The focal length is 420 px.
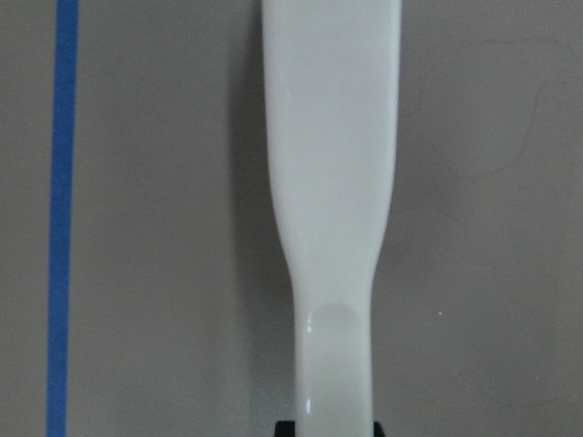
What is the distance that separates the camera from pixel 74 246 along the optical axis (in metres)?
0.209

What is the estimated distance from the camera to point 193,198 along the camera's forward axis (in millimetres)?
210

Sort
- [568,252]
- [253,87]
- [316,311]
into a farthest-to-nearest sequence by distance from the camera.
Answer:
[568,252] → [253,87] → [316,311]

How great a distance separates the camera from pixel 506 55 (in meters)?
0.212

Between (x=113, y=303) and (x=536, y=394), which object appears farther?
(x=536, y=394)

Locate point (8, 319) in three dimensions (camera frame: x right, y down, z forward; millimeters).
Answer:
(-142, 51, 211)

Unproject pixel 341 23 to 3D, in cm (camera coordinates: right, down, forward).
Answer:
(1.7, -6.7, 14.6)

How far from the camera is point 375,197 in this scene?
0.150m

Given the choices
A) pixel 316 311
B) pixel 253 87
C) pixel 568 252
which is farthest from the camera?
pixel 568 252

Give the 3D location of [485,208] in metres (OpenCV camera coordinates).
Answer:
(0.102, -0.004, 0.221)

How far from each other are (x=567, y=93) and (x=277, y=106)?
0.165 meters

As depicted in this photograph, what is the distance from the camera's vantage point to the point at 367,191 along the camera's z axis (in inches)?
5.85

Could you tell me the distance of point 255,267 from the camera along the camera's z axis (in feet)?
0.711

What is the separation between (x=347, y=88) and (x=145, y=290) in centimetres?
14.2

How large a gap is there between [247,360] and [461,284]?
0.397ft

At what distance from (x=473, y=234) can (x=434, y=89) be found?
0.078 metres

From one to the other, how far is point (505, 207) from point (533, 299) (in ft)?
0.178

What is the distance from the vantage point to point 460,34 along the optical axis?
0.209 metres

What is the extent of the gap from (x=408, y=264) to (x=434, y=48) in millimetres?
110

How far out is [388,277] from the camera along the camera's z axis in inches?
8.74

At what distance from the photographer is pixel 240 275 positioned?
0.711 ft

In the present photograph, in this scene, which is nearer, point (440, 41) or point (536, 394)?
point (440, 41)
